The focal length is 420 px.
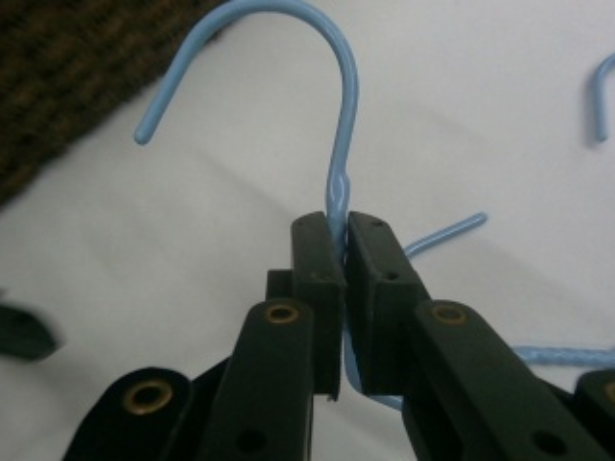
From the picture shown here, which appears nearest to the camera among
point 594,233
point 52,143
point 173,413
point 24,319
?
point 173,413

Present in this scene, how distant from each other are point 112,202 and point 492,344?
178 millimetres

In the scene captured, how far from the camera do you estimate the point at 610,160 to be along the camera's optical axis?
7.01 inches

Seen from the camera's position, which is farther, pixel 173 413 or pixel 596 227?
pixel 596 227

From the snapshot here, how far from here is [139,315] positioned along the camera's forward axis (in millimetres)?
172

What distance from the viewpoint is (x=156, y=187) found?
0.193 m

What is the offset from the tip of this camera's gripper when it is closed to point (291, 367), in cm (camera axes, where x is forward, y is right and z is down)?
(-5.4, -0.8, 1.3)

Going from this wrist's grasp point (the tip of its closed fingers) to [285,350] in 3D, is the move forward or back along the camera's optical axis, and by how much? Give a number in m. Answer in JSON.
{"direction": "back", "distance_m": 0.051}

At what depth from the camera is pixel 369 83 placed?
0.204m

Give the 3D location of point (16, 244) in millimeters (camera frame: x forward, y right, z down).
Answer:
(189, -135, 7)

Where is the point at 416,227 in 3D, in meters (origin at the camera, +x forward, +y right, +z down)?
(0.175, 0.045, -0.001)

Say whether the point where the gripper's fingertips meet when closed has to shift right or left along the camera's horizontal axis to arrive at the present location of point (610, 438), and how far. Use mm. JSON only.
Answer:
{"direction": "right", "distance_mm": 32}

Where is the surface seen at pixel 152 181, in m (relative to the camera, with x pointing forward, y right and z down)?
(0.195, -0.073, -0.023)

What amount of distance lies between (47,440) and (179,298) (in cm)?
7.2

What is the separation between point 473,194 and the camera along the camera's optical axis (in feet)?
0.584

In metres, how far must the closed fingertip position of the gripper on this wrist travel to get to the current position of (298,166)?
0.086

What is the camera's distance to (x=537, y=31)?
20.6 cm

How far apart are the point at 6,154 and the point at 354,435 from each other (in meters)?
0.185

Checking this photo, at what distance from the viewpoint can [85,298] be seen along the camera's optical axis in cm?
17.6

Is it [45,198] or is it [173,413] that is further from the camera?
[45,198]

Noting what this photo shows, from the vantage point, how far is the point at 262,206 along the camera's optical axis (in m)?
0.185

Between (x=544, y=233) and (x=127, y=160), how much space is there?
0.617 feet

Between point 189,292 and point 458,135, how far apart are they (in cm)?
13.7

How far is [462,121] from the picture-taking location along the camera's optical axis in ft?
0.628

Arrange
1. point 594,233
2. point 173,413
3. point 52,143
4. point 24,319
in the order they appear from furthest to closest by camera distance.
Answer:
point 52,143, point 594,233, point 24,319, point 173,413

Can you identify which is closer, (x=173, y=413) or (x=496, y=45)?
(x=173, y=413)
